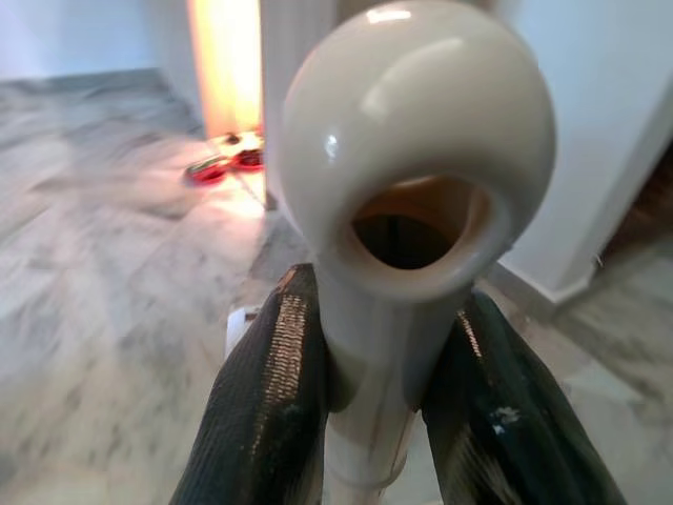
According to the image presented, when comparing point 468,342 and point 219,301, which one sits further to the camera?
point 219,301

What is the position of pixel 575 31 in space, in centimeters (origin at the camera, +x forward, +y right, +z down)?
(90.1, 50.1, -47.0)

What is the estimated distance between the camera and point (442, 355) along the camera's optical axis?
2.81 inches

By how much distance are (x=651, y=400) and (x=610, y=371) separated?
0.095m

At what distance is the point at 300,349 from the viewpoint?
6.6cm

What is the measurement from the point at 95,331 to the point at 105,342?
1.96 inches

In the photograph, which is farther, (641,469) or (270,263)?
(270,263)

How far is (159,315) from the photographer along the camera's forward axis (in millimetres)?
1090

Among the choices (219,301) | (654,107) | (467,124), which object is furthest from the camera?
(219,301)

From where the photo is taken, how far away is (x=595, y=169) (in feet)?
3.070

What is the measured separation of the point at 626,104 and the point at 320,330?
40.93 inches

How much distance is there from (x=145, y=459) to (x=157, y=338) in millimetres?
286

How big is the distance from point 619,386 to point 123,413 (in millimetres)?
1120

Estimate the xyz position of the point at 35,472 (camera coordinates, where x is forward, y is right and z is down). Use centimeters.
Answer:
(82.0, -58.3, 42.2)

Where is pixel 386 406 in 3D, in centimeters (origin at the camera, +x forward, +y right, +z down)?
(7.6, 0.8, 2.7)

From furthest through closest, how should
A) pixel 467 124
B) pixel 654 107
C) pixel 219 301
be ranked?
pixel 219 301 > pixel 654 107 > pixel 467 124

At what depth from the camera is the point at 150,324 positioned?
1063 millimetres

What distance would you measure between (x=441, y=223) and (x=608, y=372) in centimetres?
120.3

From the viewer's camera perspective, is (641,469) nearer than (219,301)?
Yes

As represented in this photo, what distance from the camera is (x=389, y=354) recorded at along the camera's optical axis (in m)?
0.064

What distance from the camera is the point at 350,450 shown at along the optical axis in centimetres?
9.6

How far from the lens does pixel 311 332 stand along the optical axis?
69mm

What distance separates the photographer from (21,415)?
882 mm
